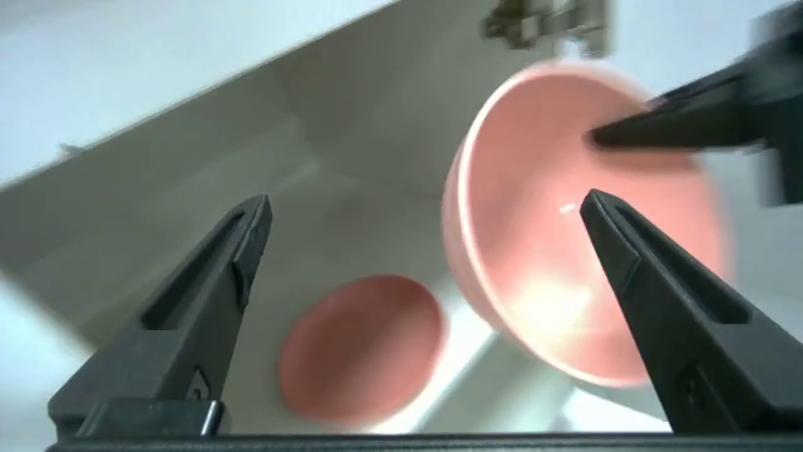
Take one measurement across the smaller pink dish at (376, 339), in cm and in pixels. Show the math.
True size ≈ 17.2 cm
Edge pixels: (296, 411), (429, 294)
Size in the image = sqrt((429 - 296)^2 + (411 - 294)^2) = 177 px
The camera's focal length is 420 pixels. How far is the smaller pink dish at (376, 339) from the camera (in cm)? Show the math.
Distance = focal length * true size / size in the image = 420 * 17.2 / 177 = 40.8 cm
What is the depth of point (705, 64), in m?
0.292
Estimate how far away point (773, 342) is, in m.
0.074
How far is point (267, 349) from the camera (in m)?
0.433
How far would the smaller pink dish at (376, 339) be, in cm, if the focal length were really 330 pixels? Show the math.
Distance = focal length * true size / size in the image = 330 * 17.2 / 177 = 32.1 cm
